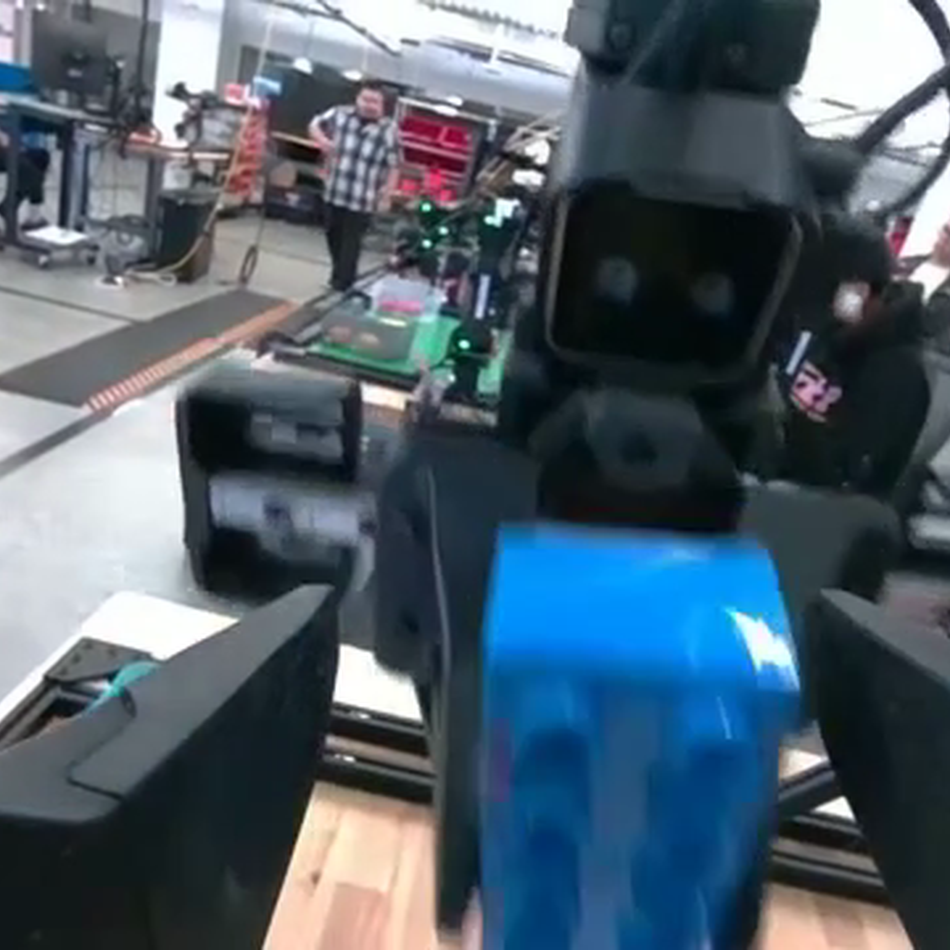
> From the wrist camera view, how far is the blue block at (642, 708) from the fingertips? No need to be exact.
18 millimeters
